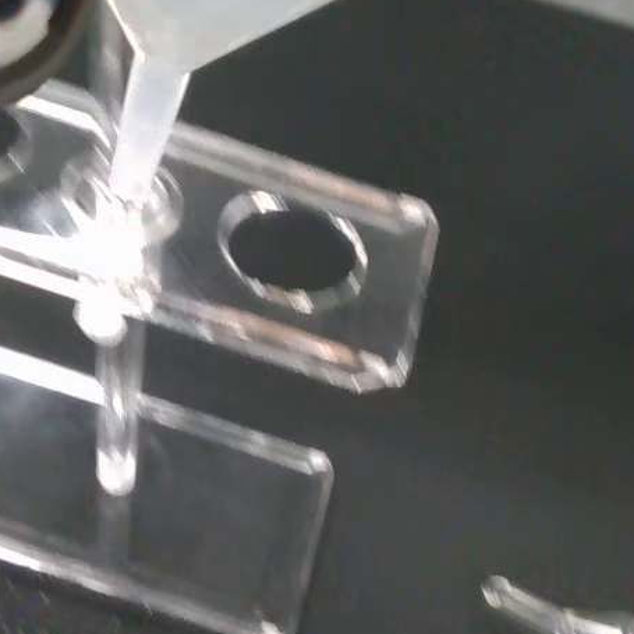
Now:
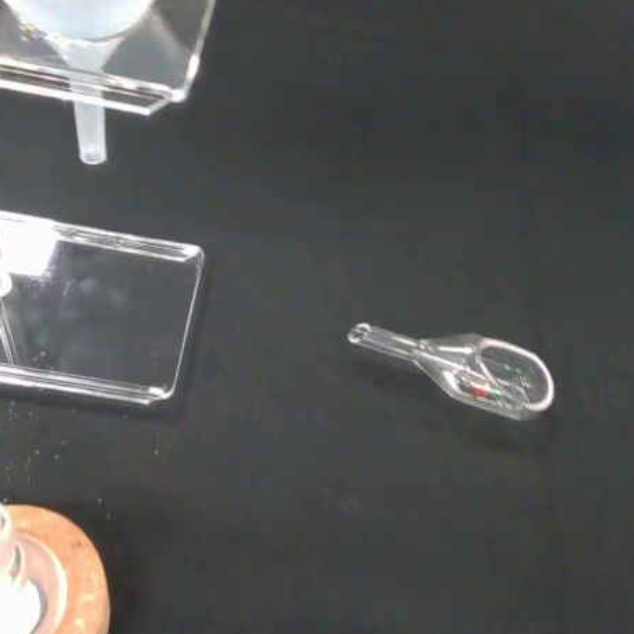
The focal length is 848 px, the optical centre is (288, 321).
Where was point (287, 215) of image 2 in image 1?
[423, 434]
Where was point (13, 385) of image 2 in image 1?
[120, 599]
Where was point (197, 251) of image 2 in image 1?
[325, 464]
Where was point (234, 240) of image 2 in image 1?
[366, 455]
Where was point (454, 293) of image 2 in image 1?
[601, 553]
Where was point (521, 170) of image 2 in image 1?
out of view
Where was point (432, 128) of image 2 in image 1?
[580, 356]
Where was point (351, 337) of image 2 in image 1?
[490, 600]
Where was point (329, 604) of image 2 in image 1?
out of view
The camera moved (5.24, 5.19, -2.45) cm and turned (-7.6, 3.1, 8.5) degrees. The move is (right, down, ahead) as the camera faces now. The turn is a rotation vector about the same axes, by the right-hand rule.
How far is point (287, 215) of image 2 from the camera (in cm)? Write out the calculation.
Match in image 1: (423, 434)
Lens distortion: small
With the camera's turn undone = (423, 434) rotated by (7.6, -3.1, -8.5) degrees = (382, 303)
Disparity in x = 382 - 287 = 95 px
Pixels from centre = 382 - 288 = 94 px
Depth = (focal length * move right - pixels from centre * move ahead) / disparity = (848 * 5.24 - 94 * (-2.45)) / 95 = (4443.52 - (-230.3)) / 95 = 4673.82 / 95 = 49.2 cm
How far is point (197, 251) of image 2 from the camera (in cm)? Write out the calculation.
Match in image 1: (325, 464)
Lens distortion: small
With the camera's turn undone = (325, 464) rotated by (7.6, -3.1, -8.5) degrees = (291, 347)
Disparity in y = 347 - 251 = 96 px
Pixels from centre = 347 - 321 = 26 px
Depth = (focal length * move down - pixels from centre * move ahead) / disparity = (848 * 5.19 - 26 * (-2.45)) / 96 = (4401.12 - (-63.7)) / 96 = 4464.82 / 96 = 46.5 cm
